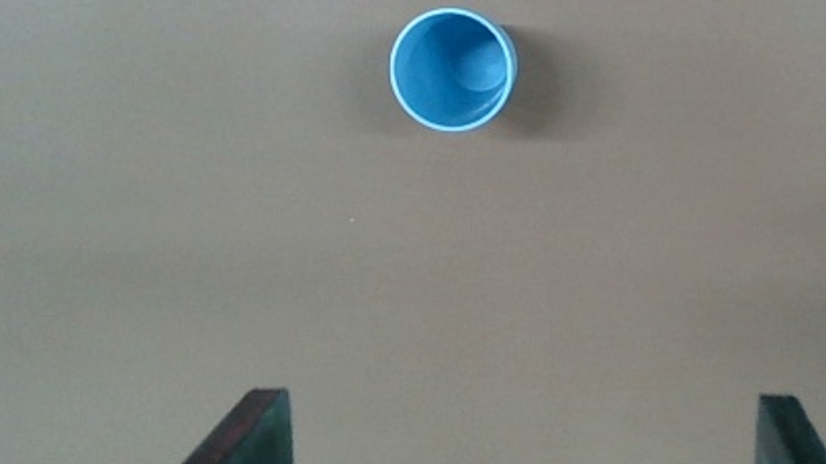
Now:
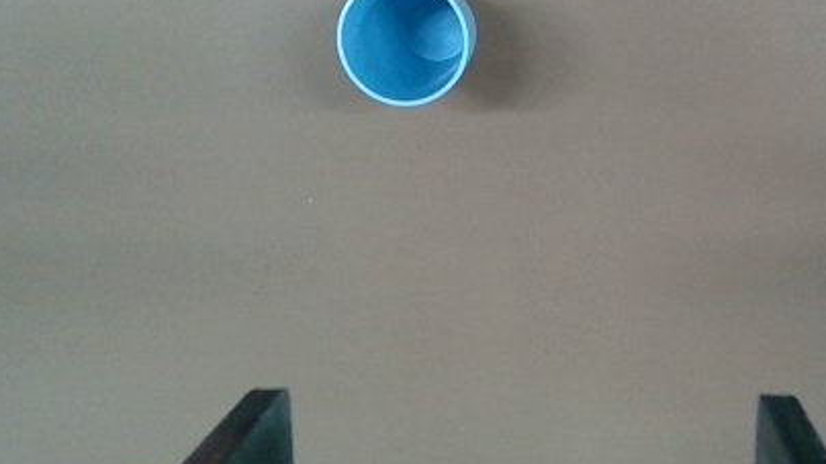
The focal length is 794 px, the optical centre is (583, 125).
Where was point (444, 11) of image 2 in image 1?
[489, 44]
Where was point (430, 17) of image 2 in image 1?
[475, 49]
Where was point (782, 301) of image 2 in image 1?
[801, 332]
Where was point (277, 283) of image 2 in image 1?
[317, 298]
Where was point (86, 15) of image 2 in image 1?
[154, 39]
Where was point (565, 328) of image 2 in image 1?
[590, 351]
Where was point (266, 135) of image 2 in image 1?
[315, 157]
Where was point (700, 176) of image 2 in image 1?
[724, 209]
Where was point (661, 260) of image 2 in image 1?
[685, 288]
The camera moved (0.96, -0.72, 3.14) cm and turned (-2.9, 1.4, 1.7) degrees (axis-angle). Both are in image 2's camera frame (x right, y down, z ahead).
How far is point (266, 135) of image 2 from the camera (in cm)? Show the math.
Match in image 1: (315, 157)
Lens distortion: small
With the camera's turn undone = (315, 157) rotated by (2.9, -1.4, -1.7) degrees = (294, 125)
Disparity in x = 294 - 266 = 28 px
Pixels from centre = 294 - 583 = -289 px
Depth = (focal length * move right - pixels from centre * move ahead) / disparity = (794 * 0.96 - (-289) * 3.14) / 28 = (762.24 - (-907.46)) / 28 = 1669.7 / 28 = 59.6 cm
